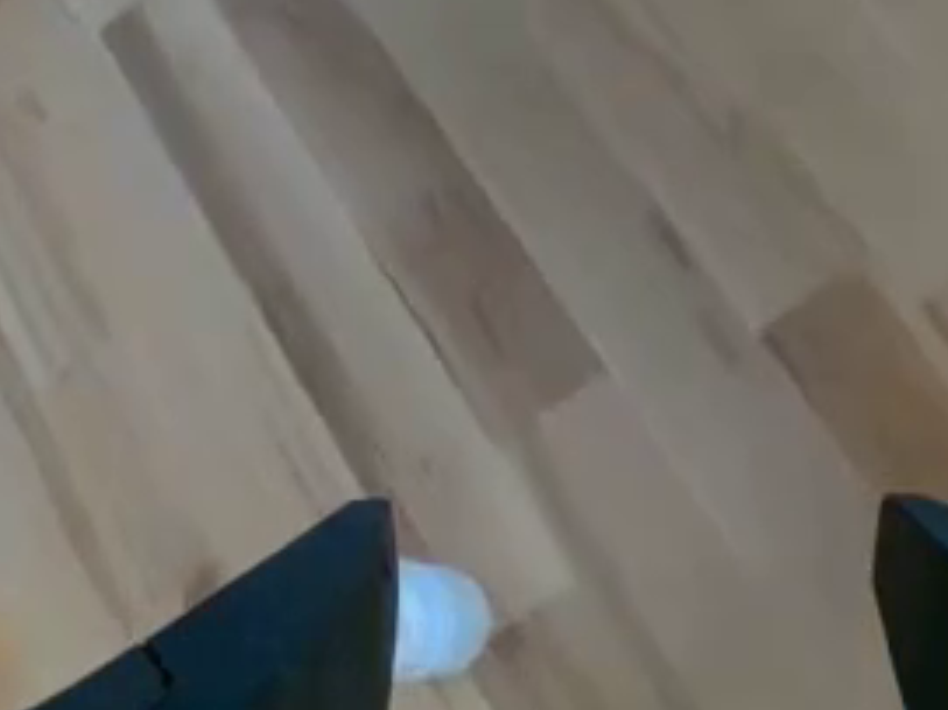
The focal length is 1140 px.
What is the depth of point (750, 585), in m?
0.335
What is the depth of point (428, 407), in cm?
36.9
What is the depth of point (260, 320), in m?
0.390
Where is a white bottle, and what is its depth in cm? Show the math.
Location: (432, 617)
Opposite edges: (446, 564), (446, 676)
Size in pixels = 676 - 564 = 112 px
Physical size ≈ 3.3 cm
Distance from the camera = focal length · physical size / size in pixels = 1140 · 3.3 / 112 = 33.6 cm
